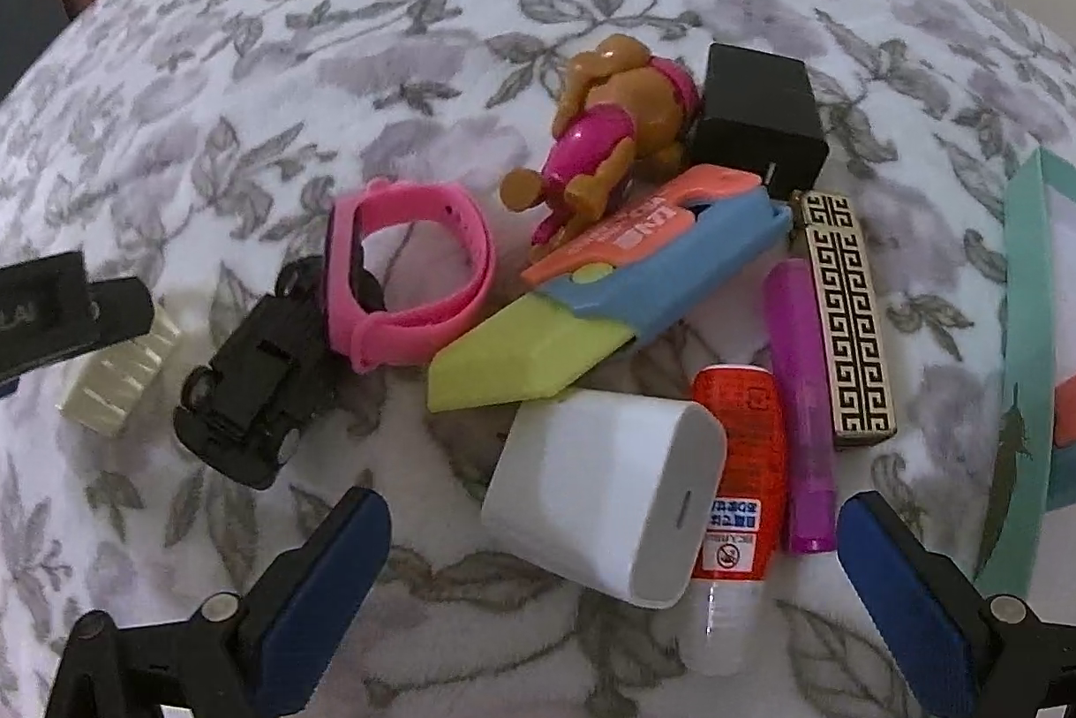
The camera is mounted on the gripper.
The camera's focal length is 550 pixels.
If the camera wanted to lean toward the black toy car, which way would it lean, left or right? left
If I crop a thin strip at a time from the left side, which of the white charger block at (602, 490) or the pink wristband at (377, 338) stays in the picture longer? the white charger block
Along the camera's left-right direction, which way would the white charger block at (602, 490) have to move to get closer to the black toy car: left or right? left
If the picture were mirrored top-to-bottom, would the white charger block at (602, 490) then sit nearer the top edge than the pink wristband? yes
